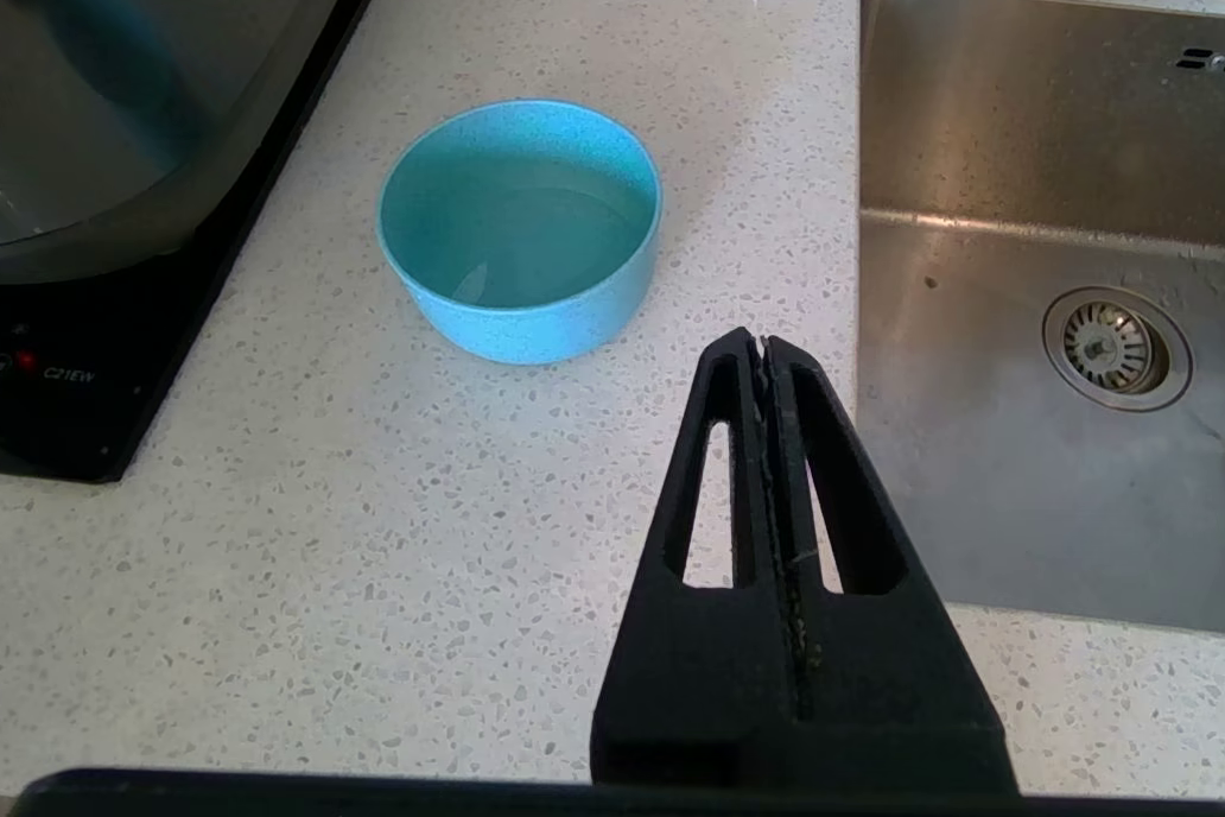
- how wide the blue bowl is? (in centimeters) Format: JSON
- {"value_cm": 11.1}
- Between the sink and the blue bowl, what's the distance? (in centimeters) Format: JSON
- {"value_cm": 39.6}
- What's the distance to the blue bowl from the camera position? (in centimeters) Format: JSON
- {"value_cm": 33.9}
